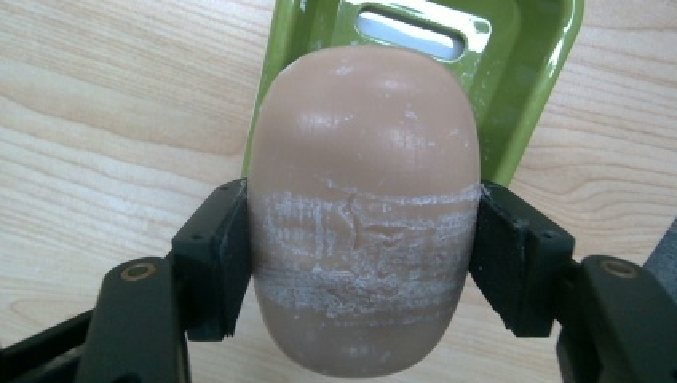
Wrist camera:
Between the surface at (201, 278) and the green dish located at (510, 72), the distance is 0.123m.
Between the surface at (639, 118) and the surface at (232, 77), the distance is 0.175m.
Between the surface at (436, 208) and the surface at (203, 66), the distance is 0.113m.
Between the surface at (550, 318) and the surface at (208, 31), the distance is 0.146m.
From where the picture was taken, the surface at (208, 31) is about 0.136m away.
